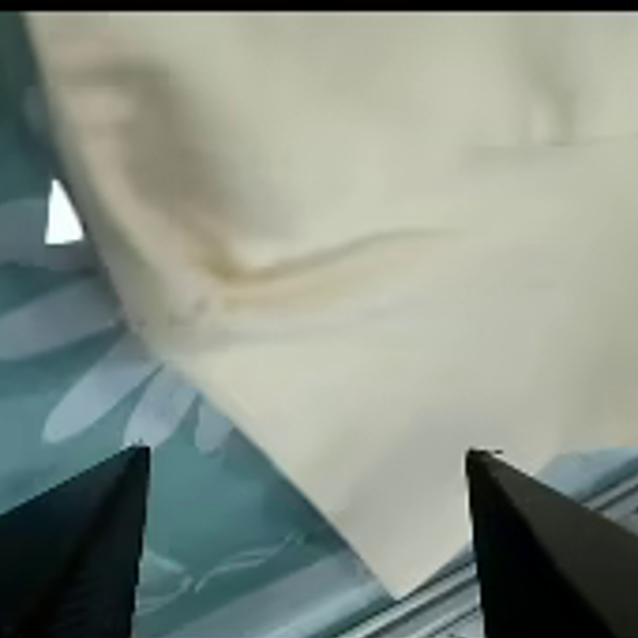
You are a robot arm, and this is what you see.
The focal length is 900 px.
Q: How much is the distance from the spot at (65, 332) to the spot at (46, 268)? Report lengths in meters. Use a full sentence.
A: A string stretched from the spot at (65, 332) to the spot at (46, 268) would measure 0.019 meters.
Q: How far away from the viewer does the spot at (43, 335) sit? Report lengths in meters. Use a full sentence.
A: Looking through the camera, the spot at (43, 335) is about 0.199 meters away.
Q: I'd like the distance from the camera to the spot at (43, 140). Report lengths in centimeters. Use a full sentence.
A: The spot at (43, 140) has a depth from the camera of 17.1 centimeters.
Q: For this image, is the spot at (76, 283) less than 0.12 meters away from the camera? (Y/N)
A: N
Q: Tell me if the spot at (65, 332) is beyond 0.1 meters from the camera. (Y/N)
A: Y
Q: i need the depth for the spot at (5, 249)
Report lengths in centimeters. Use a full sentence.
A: The camera sees the spot at (5, 249) at a depth of 18.1 centimeters.
